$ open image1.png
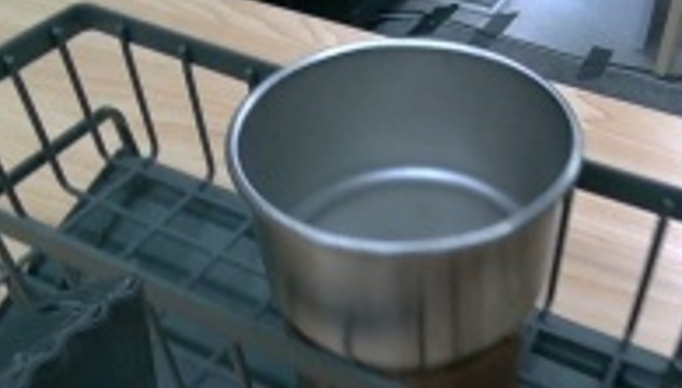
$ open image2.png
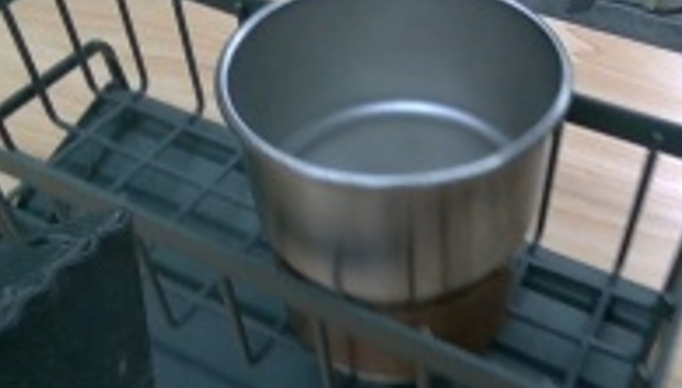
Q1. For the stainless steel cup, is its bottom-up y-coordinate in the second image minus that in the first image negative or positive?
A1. positive

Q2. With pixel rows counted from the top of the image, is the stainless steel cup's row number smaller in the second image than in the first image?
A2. yes

